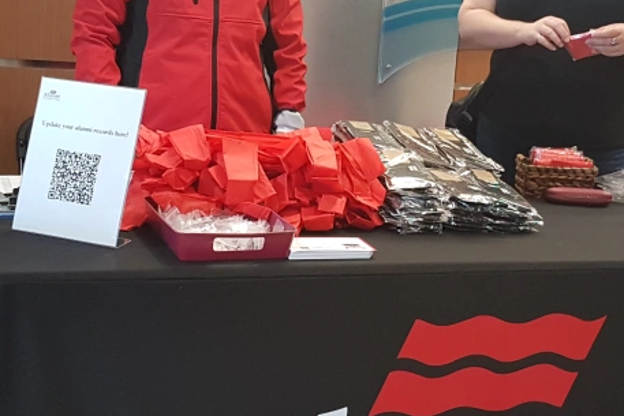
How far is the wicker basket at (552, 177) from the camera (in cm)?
216.0
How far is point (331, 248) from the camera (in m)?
1.53
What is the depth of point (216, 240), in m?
1.48
